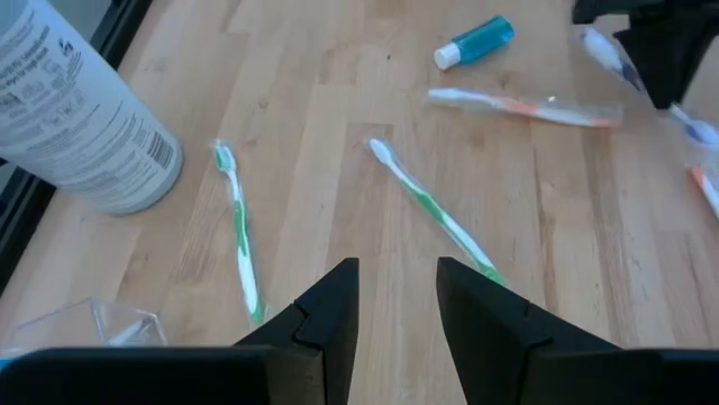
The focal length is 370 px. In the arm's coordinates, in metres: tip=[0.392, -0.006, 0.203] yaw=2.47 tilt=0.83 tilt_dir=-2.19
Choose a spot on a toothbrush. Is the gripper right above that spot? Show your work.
Toothbrush: at (380, 147)
Going straight down, the gripper lands at: (391, 347)
Gap right in the picture ~ -0.005 m
Gap up in the picture ~ 0.180 m
Picture right, in the arm's axes = (cos(yaw), sin(yaw)) = (cos(2.47), sin(2.47)) = (-0.783, 0.622)
Picture up, in the arm's axes = (-sin(yaw), cos(yaw)) = (-0.622, -0.783)
Move = gap right * picture right + gap up * picture up = -0.005 * (-0.783, 0.622) + 0.180 * (-0.622, -0.783) = (-0.108, -0.144) m
Target = tip + move = (0.392, -0.006) + (-0.108, -0.144) = (0.284, -0.150) m
Length of the move = sqrt((-0.108)**2 + (-0.144)**2) = 0.180 m
Lined up (within 0.02 m)? 0.180 >= 0.02, so no
